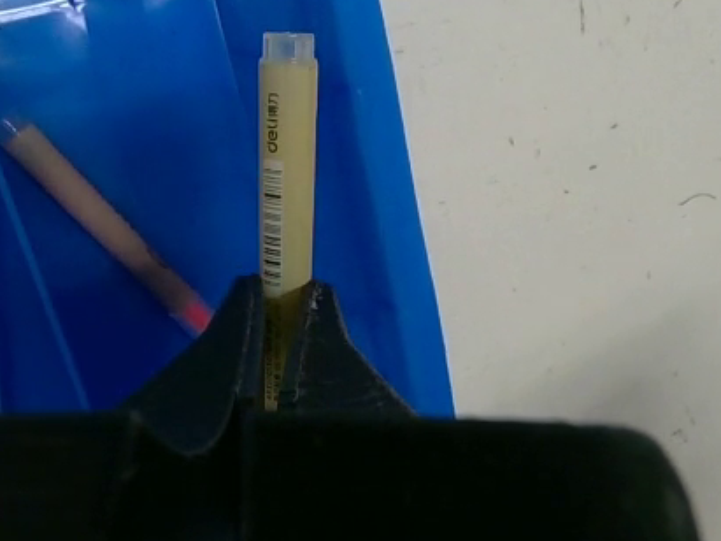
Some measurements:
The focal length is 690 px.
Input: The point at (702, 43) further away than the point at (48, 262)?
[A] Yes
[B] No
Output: [A] Yes
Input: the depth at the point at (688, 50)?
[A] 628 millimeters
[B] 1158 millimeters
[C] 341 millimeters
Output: [C] 341 millimeters
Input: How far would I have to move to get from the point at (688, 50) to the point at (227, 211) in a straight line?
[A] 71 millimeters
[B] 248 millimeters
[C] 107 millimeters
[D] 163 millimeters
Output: [B] 248 millimeters
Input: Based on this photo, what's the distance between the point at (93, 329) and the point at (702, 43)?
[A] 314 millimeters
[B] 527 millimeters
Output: [A] 314 millimeters
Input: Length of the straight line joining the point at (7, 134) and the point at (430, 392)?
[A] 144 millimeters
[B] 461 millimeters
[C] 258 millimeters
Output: [A] 144 millimeters
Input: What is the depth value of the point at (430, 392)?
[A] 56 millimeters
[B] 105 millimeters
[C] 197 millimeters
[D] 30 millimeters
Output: [C] 197 millimeters
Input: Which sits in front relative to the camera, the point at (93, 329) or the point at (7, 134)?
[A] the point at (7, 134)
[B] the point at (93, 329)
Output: [A] the point at (7, 134)
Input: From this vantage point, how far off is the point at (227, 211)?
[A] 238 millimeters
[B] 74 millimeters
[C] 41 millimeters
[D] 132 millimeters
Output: [A] 238 millimeters
